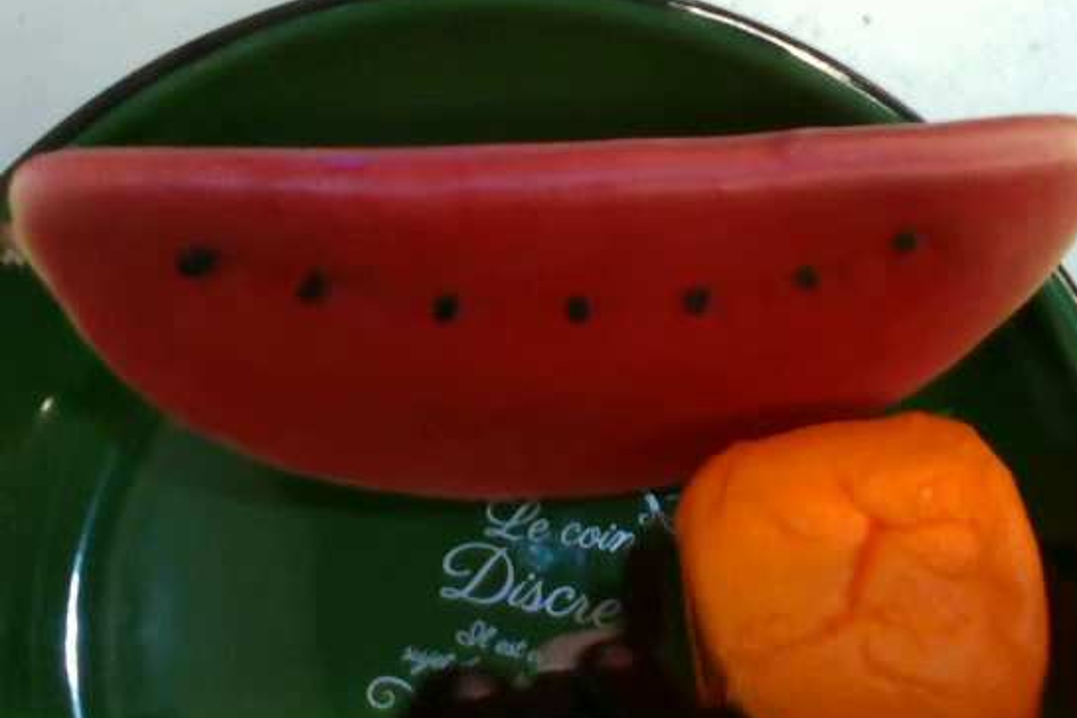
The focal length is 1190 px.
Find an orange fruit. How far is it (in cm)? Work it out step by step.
Pixel: (862, 560)
Endpoints: (693, 630), (1042, 588)
Size in the image = sqrt((1042 - 693)^2 + (630 - 588)^2) = 352 px
Physical size ≈ 5.1 cm
Depth = focal length * physical size / size in the image = 1190 * 5.1 / 352 = 17.2 cm
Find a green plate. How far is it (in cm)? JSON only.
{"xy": [222, 624], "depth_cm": 21.9}
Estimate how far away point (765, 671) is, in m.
0.17
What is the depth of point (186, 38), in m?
0.25
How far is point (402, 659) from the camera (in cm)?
22.0
